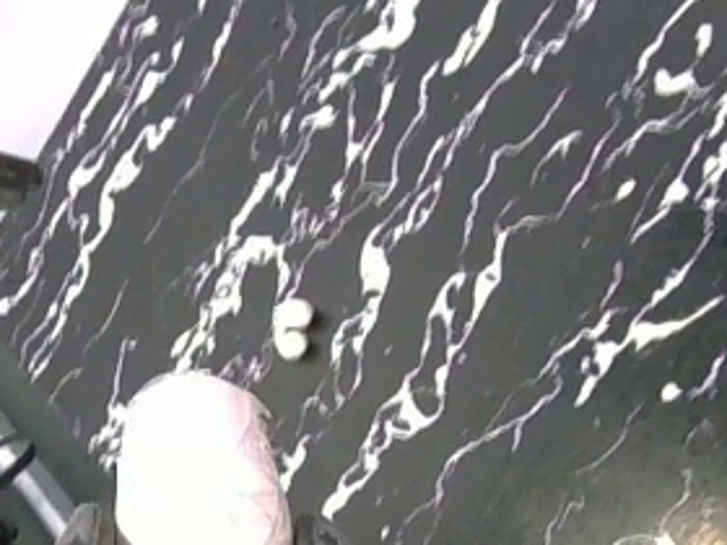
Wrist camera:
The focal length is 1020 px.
Please identify which of the spot at pixel (53, 58) and the charging case at (203, 494) is nearest the camera.
The charging case at (203, 494)
Order the spot at pixel (268, 133) and the spot at pixel (450, 507) by distance to the camera: which is closest?
The spot at pixel (450, 507)
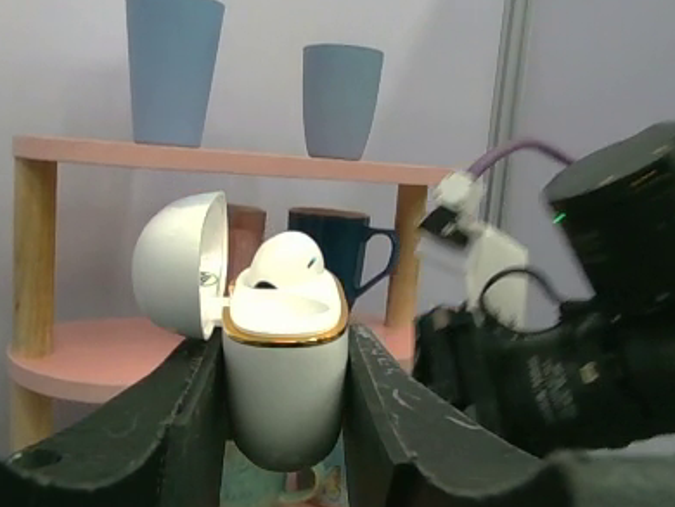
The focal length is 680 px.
Please identify which of the spot at pixel (70, 343) and the charging case at (286, 409) is nearest the camera.
The charging case at (286, 409)
Order the seated bud at (291, 262) and the spot at pixel (167, 6) by distance to the camera: which is closest?
The seated bud at (291, 262)
